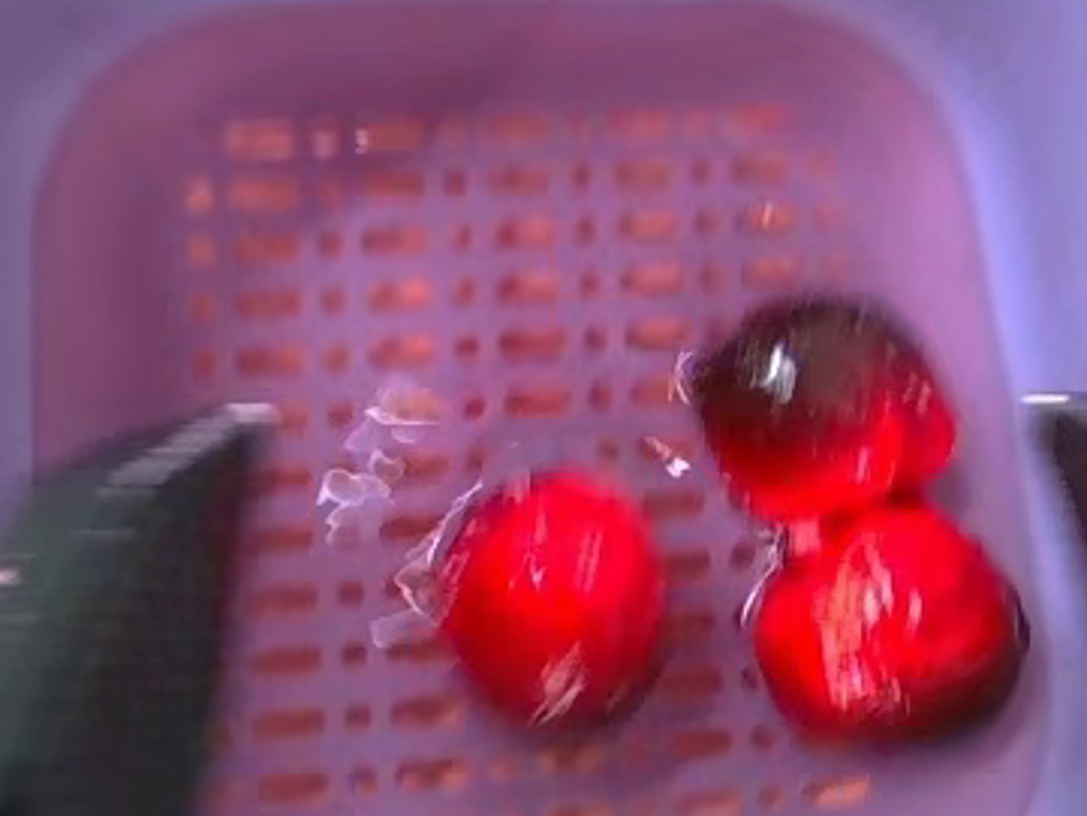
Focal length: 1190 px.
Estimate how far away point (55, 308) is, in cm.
16.0
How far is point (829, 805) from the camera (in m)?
0.157
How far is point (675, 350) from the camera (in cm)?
16.8
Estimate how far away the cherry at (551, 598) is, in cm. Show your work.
Physical size ≈ 3.1 cm
Edge pixels: (551, 474), (551, 724)
Apparent size = 724 − 474 = 250 px
Distance from the camera = focal length × physical size ÷ apparent size = 1190 × 3.1 ÷ 250 = 14.8 cm
